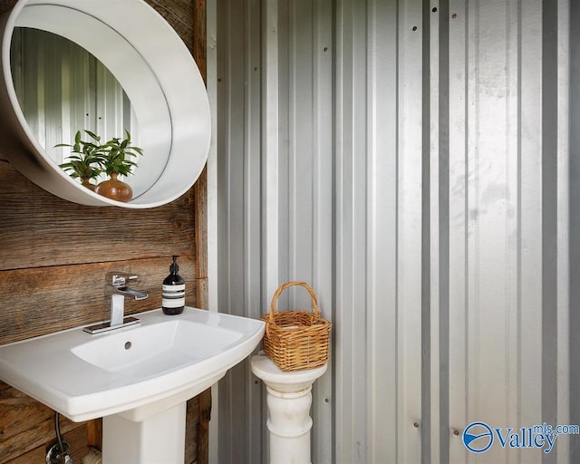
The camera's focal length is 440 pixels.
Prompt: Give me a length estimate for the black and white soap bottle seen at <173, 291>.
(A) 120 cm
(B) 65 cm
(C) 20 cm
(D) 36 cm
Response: C

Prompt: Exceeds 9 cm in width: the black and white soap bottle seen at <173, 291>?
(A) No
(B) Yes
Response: A

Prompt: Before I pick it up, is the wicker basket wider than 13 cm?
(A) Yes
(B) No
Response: A

